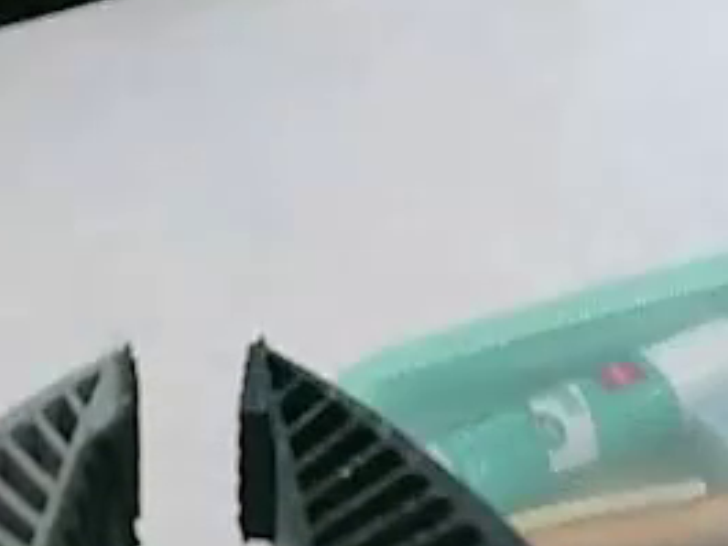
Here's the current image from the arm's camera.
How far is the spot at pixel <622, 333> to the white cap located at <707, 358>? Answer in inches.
0.7
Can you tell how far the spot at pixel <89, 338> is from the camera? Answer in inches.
11.9
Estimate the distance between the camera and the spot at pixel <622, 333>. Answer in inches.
11.2
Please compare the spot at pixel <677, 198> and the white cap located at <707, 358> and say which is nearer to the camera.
white cap located at <707, 358>
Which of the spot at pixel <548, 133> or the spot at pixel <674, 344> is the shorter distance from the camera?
spot at pixel <674, 344>
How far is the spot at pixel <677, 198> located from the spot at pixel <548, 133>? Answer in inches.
1.7
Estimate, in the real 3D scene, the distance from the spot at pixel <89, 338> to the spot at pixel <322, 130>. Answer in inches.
3.9
